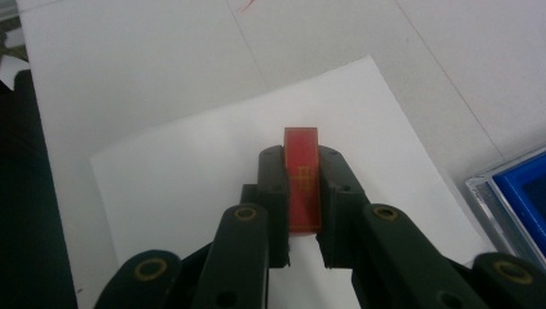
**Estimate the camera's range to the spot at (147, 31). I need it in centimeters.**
14.9 centimeters.

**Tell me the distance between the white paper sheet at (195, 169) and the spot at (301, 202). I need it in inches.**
2.4 inches.

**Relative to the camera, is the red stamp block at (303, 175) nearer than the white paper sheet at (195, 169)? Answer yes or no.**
Yes.

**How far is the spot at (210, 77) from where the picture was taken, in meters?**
0.142 meters.

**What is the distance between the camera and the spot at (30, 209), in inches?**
4.8 inches.

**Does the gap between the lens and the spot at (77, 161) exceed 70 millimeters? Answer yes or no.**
Yes.

